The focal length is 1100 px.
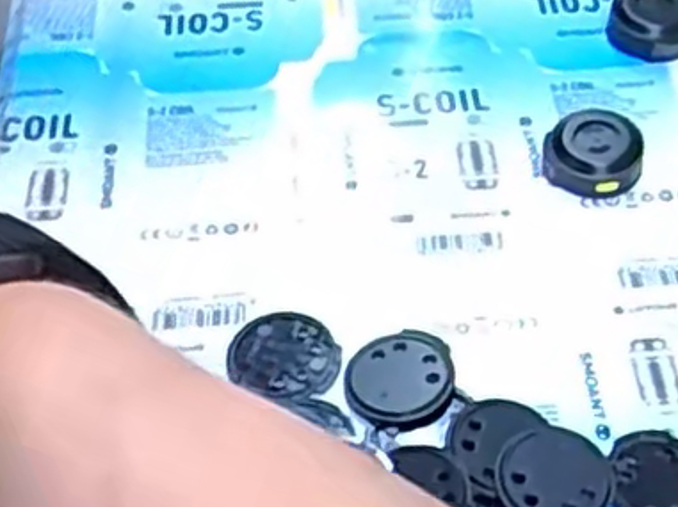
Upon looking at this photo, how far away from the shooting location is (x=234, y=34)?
1.330 feet

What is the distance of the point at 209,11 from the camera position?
41.3 cm

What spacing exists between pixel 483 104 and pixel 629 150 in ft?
0.18

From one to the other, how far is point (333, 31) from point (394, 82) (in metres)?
0.03

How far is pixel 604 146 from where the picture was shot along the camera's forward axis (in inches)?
13.42

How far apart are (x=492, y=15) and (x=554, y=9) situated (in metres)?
0.02

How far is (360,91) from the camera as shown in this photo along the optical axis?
38.0 centimetres

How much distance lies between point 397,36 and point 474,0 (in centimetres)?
3.5

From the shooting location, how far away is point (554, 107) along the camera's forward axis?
37.0 centimetres

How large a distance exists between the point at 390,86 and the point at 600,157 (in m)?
0.08

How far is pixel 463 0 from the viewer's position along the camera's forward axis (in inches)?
16.10

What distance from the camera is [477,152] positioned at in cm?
35.9

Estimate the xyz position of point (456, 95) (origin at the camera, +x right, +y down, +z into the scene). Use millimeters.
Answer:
(41, -54, 376)

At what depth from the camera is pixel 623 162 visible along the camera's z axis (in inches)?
13.21

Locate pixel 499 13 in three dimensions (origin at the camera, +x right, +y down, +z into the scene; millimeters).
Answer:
(59, -89, 405)

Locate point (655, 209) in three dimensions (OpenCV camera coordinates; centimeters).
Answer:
(10.0, -1.4, 34.0)

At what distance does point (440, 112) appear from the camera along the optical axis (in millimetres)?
371
